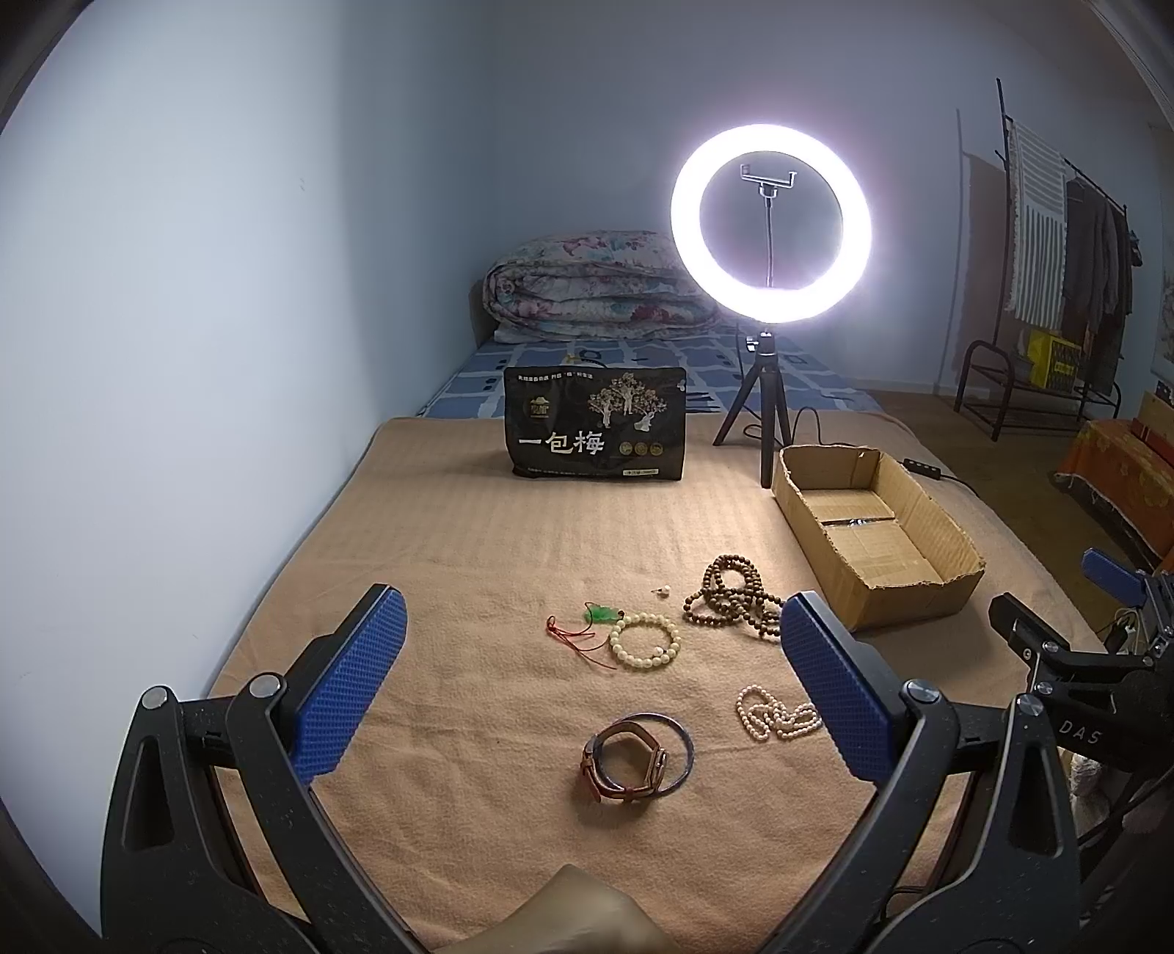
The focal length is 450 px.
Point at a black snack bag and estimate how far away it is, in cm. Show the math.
Position in the image: (593, 423)
Opposite edges: (504, 421), (686, 423)
Size in the image = √((686 - 504)² + (423 - 421)²) = 182 px
Physical size ≈ 23.7 cm
Depth = focal length × physical size / size in the image = 450 × 23.7 / 182 = 58.6 cm
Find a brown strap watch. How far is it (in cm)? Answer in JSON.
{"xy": [624, 765], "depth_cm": 26.8}
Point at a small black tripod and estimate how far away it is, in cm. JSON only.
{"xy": [768, 422], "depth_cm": 58.0}
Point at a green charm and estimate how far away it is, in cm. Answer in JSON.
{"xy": [603, 614], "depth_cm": 39.5}
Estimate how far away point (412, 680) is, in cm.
32.6
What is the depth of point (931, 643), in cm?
31.5
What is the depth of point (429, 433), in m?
0.735
